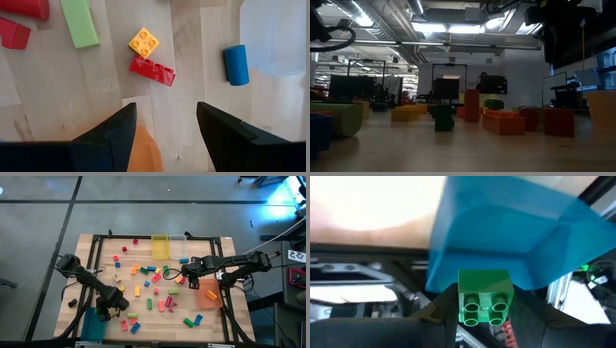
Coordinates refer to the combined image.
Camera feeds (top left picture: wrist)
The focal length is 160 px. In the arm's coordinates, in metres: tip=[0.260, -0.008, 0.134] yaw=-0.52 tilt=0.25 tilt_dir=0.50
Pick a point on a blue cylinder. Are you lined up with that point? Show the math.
Blue cylinder: pixel (236, 64)
Going straight down, the gripper lands at: (147, 84)
Gap right in the picture: about 0.138 m
Gap up in the picture: about 0.032 m
Picture right, in the arm's axes = (cos(yaw), sin(yaw)) = (cos(-0.52), sin(-0.52)) = (0.868, -0.497)
Picture up, in the arm's axes = (-sin(yaw), cos(yaw)) = (0.497, 0.868)
Move = gap right * picture right + gap up * picture up = 0.138 * (0.868, -0.497) + 0.032 * (0.497, 0.868) = (0.136, -0.041) m
Target = tip + move = (0.260, -0.008) + (0.136, -0.041) = (0.396, -0.049) m
Length of the move = sqrt(0.136^2 + (-0.041)^2) = 0.142 m
Lined up (within 0.02 m)? 0.142 >= 0.02, so no
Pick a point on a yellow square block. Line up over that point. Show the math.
Yellow square block: pixel (144, 43)
Going straight down, the gripper lands at: (147, 84)
Gap right in the picture: about -0.007 m
Gap up in the picture: about 0.061 m
Picture right, in the arm's axes = (cos(yaw), sin(yaw)) = (cos(-0.52), sin(-0.52)) = (0.868, -0.497)
Picture up, in the arm's axes = (-sin(yaw), cos(yaw)) = (0.497, 0.868)
Move = gap right * picture right + gap up * picture up = -0.007 * (0.868, -0.497) + 0.061 * (0.497, 0.868) = (0.024, 0.056) m
Target = tip + move = (0.260, -0.008) + (0.024, 0.056) = (0.284, 0.048) m
Length of the move = sqrt(0.024^2 + 0.056^2) = 0.061 m
Already lined up (within 0.02 m)? 0.061 >= 0.02, so no
